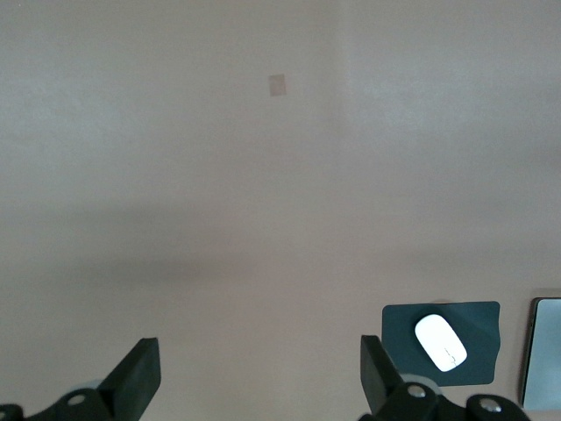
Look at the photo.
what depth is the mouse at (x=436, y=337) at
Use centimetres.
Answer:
56.2
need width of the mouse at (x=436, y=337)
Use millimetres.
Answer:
57
